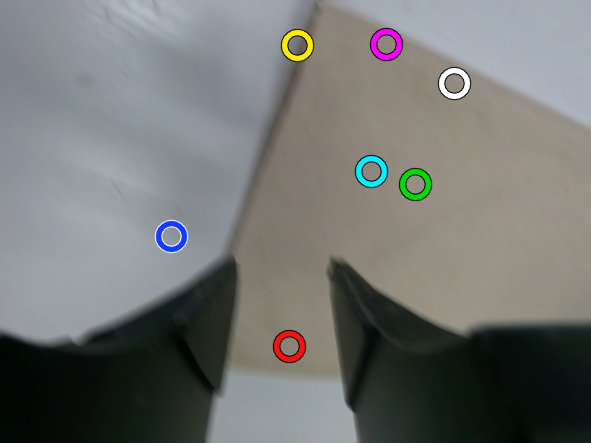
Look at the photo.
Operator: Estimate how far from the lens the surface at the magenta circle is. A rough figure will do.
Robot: Approximately 206 millimetres
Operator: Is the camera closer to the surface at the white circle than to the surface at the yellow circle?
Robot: Nope
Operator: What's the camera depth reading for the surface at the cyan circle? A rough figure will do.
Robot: Approximately 236 millimetres
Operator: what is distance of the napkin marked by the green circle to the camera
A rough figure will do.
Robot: Approximately 249 millimetres
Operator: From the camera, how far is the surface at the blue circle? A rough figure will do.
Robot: Approximately 220 millimetres
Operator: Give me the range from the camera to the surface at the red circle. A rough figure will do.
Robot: Approximately 278 millimetres
